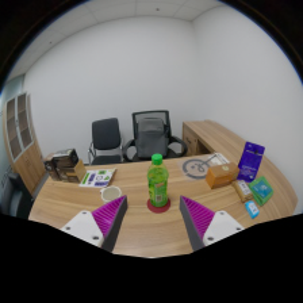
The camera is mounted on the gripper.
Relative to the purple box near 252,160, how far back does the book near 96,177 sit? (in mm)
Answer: 152
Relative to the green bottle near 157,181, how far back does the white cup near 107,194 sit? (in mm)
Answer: 65
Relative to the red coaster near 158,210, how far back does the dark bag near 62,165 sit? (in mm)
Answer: 79
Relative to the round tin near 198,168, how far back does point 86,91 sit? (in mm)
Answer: 802
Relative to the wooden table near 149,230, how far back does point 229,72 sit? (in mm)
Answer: 508
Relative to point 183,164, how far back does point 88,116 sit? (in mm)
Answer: 947
